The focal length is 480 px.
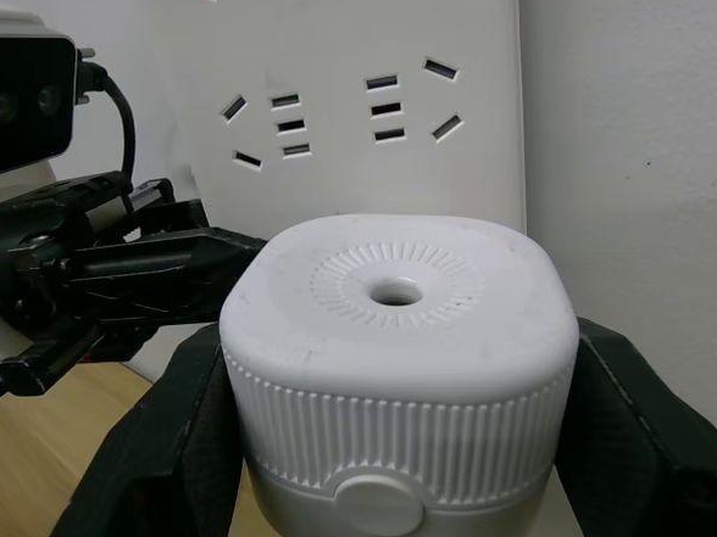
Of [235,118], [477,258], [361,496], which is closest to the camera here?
[361,496]

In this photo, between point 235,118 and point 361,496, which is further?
point 235,118

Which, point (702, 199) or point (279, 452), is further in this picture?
point (702, 199)

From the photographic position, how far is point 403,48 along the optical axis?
104 millimetres

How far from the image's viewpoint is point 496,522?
71mm

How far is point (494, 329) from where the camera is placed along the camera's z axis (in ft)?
0.227

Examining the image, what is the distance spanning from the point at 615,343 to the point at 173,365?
70 millimetres

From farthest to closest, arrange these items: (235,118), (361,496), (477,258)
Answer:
(235,118) → (477,258) → (361,496)

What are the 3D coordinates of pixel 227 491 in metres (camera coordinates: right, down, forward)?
(-0.020, 0.035, 0.072)

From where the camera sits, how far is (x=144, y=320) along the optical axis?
0.136 m

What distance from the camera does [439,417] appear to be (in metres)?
0.062

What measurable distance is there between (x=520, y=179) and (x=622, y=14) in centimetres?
5.4

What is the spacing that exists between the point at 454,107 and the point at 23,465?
1.541ft

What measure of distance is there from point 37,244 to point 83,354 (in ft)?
0.112

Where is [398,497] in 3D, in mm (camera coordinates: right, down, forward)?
(6, 32, 66)

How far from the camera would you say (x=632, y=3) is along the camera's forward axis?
0.398 ft

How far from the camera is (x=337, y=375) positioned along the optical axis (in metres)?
0.063

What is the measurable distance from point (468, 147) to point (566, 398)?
6.2cm

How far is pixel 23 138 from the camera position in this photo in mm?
134

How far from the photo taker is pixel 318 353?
0.212 ft

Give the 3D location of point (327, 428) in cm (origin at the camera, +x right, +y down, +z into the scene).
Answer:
(-0.4, 2.2, 6.5)

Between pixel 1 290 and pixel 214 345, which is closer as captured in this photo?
pixel 214 345
